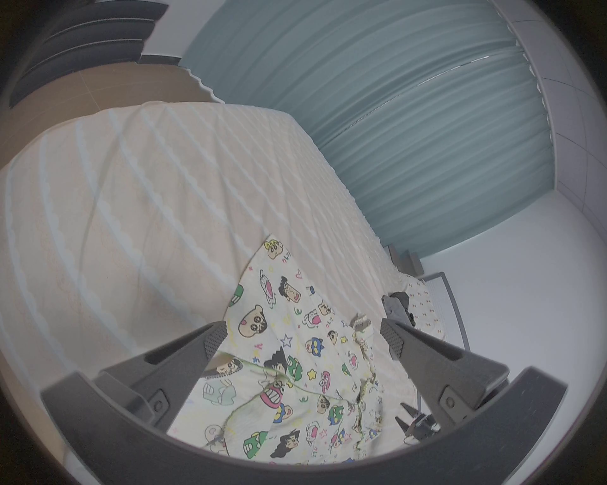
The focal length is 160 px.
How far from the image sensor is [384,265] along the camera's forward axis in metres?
1.126

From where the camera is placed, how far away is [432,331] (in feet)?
3.155

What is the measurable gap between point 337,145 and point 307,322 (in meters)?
1.308

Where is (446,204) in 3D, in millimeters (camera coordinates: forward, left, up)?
(1241, -1393, 360)

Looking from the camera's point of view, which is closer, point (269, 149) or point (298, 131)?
point (269, 149)

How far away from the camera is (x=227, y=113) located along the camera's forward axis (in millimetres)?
416

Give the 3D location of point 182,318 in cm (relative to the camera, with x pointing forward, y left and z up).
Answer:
(16.4, 14.9, -9.6)

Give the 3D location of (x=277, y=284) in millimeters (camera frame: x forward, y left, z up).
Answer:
(307, 47, -82)

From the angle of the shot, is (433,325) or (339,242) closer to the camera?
(339,242)

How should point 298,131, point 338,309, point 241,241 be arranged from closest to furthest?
point 241,241, point 338,309, point 298,131

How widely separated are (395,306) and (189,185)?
95.8 centimetres

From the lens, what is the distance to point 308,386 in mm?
249

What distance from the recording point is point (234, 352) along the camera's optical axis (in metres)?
0.189

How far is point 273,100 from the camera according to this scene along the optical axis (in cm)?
104.2

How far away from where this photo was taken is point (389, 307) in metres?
0.736

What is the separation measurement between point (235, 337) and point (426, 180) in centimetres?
167.1

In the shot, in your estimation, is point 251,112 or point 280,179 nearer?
point 280,179

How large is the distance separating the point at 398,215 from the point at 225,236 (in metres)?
1.630

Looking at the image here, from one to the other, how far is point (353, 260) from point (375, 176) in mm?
975

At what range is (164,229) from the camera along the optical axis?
18.7cm

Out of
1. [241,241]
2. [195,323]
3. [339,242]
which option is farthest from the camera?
[339,242]

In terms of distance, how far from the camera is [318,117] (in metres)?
1.071

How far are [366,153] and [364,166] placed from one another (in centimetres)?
10.8
